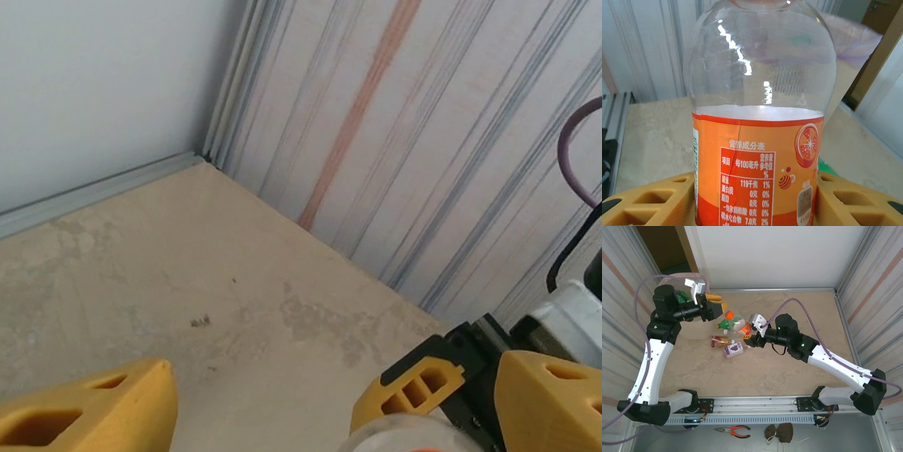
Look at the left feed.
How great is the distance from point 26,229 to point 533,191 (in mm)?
769

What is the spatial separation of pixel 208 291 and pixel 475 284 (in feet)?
1.58

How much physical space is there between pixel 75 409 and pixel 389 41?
0.79 m

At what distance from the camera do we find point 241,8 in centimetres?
89.4

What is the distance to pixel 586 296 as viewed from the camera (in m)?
0.17

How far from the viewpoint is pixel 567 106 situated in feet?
2.21

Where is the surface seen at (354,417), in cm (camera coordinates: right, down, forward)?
(2.5, 9.0, 22.0)

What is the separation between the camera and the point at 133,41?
2.456ft

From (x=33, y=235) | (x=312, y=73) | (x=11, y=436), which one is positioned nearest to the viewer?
(x=11, y=436)

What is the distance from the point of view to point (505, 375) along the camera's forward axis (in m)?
0.09

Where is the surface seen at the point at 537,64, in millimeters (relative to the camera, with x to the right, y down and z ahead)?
(359, -244, 672)

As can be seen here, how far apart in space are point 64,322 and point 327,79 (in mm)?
574

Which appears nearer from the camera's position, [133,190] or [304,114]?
[133,190]

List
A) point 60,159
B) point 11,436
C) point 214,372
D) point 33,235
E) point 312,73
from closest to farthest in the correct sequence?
point 11,436, point 214,372, point 33,235, point 60,159, point 312,73

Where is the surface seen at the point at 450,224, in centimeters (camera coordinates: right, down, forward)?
(27.3, -0.2, 83.0)

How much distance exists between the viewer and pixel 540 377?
0.08 metres

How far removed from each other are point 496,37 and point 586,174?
0.837 ft

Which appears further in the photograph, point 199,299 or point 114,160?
point 114,160

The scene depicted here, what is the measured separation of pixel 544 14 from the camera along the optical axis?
644mm

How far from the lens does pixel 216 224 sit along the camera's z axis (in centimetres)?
82.2

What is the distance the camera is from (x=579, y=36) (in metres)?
0.63

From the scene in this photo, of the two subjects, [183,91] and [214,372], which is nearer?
[214,372]

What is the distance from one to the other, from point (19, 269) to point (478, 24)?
73.8 cm
